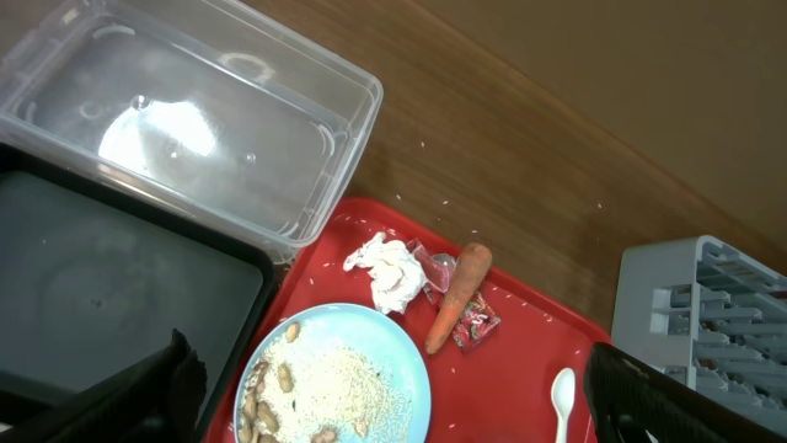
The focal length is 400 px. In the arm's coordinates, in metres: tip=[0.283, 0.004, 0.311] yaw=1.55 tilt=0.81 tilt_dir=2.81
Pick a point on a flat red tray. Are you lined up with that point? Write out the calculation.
Flat red tray: pixel (529, 321)
Spot straight below the gripper: (289, 351)
Error right in the image ≈ 0.279 m
Error up in the image ≈ 0.036 m
Image right, in the arm's axes = (cos(yaw), sin(yaw)) = (cos(1.55), sin(1.55)) = (0.021, 1.000)
Image up, in the arm's axes = (-sin(yaw), cos(yaw)) = (-1.000, 0.021)
Move = error right × image right + error up × image up = 0.279 × (0.021, 1.000) + 0.036 × (-1.000, 0.021) = (-0.030, 0.280) m
New position = tip + move = (0.283, 0.004) + (-0.030, 0.280) = (0.253, 0.284) m
Length of the move = √((-0.030)² + 0.280²) = 0.282 m
Lined up (within 0.02 m)? 0.282 ≥ 0.02, so no
